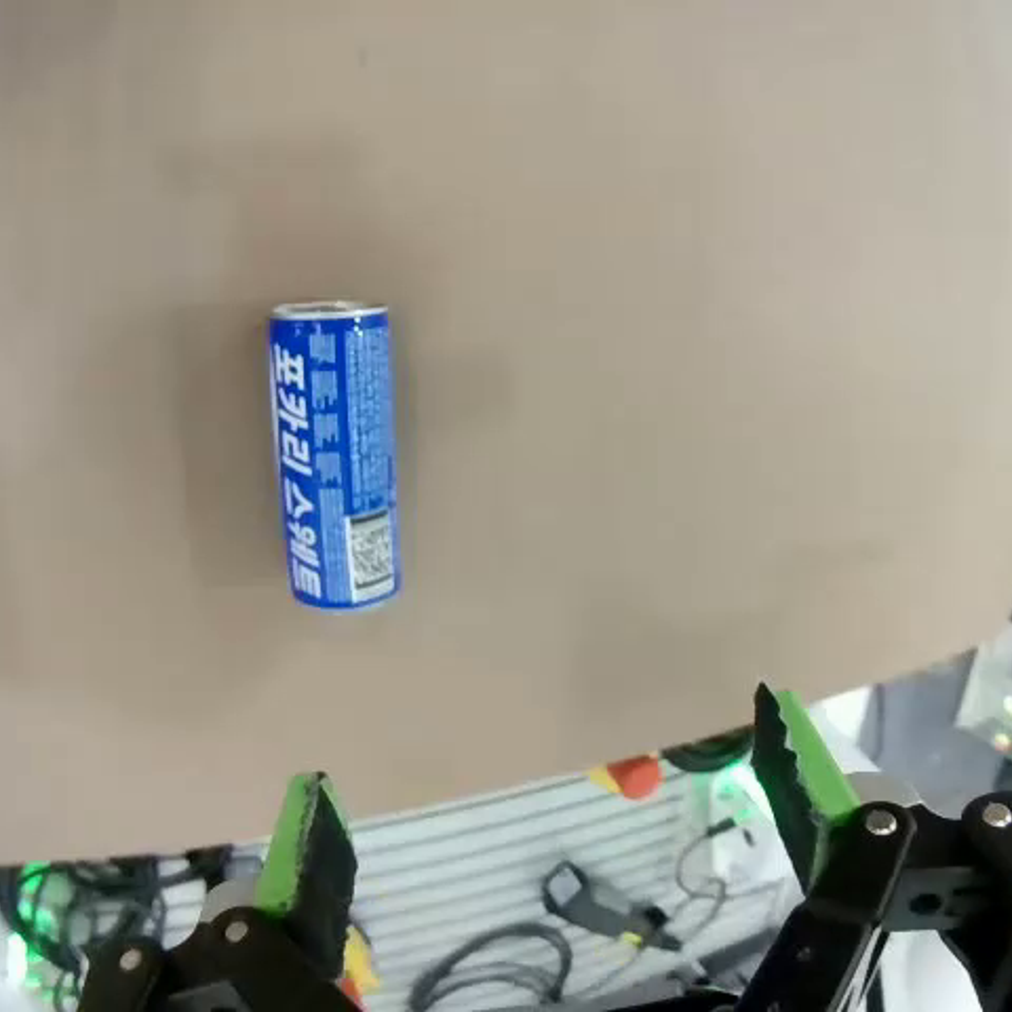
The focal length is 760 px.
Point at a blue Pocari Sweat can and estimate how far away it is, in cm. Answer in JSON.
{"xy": [327, 346], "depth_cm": 29.4}
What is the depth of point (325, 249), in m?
0.33
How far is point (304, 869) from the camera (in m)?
0.10
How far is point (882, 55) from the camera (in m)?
0.38
